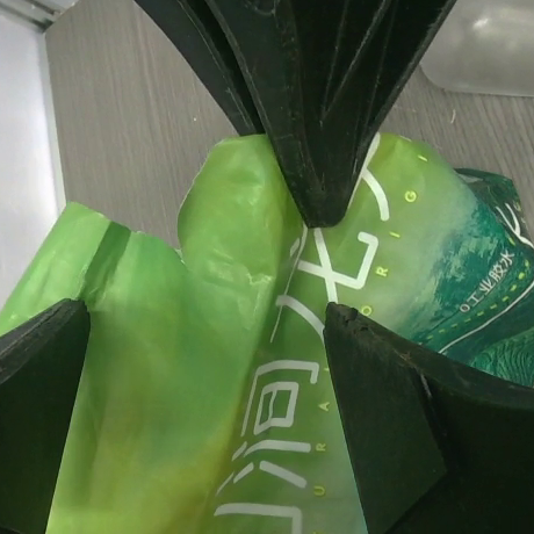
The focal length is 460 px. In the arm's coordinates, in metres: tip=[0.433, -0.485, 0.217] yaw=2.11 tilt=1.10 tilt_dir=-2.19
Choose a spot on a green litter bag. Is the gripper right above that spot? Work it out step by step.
Green litter bag: pixel (206, 432)
Going straight down, the gripper lands at: (205, 313)
Gap right in the picture ≈ 0.005 m
Gap up in the picture ≈ -0.036 m
Picture right, in the arm's axes = (cos(yaw), sin(yaw)) = (cos(2.11), sin(2.11)) = (-0.513, 0.858)
Picture up, in the arm's axes = (-sin(yaw), cos(yaw)) = (-0.858, -0.513)
Move = gap right · picture right + gap up · picture up = 0.005 · (-0.513, 0.858) + (-0.036) · (-0.858, -0.513) = (0.028, 0.023) m
New position = tip + move = (0.433, -0.485) + (0.028, 0.023) = (0.461, -0.462) m
Length of the move = √(0.028² + 0.023²) = 0.036 m
Lined up (within 0.02 m)? 0.036 ≥ 0.02, so no
